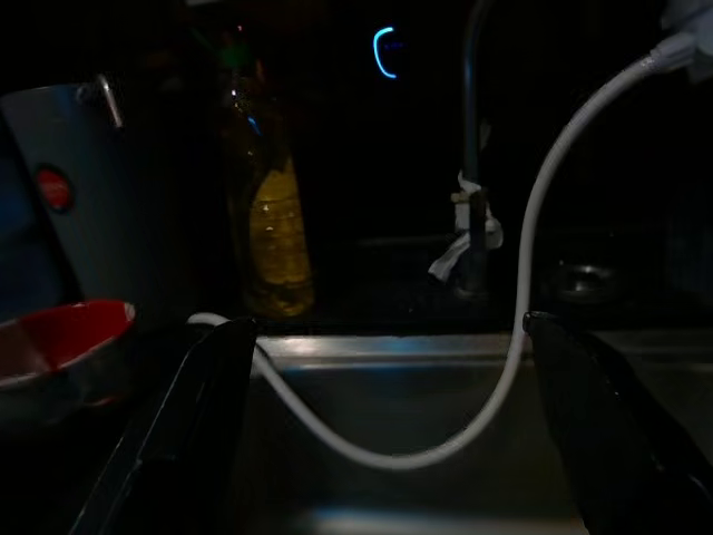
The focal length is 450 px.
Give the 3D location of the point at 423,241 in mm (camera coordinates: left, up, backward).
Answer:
(-75, 19, -494)

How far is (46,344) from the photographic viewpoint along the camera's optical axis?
375 mm

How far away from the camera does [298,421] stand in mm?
432

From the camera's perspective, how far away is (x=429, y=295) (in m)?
0.470

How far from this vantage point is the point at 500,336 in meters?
0.413

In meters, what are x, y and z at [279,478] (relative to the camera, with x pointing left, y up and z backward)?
(0.077, -0.221, -0.447)

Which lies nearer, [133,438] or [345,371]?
[133,438]

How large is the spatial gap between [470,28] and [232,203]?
0.914 ft

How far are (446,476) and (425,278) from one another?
20.3cm

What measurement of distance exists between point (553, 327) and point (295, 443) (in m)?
0.400

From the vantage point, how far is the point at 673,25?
0.280 m

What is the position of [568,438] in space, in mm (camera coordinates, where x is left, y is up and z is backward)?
(-41, -34, -84)

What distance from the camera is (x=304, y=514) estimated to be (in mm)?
461

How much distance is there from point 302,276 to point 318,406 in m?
0.133

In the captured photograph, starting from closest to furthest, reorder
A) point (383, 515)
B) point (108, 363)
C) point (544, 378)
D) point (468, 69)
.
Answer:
point (544, 378) → point (108, 363) → point (468, 69) → point (383, 515)

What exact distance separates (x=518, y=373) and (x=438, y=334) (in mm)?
79

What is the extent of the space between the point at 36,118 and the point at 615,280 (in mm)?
550

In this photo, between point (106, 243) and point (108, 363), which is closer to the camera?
point (108, 363)

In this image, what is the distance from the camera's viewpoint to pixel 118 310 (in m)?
0.377

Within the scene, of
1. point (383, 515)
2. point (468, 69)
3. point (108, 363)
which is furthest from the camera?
point (383, 515)

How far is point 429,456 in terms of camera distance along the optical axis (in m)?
0.401

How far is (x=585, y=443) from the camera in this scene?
79 mm
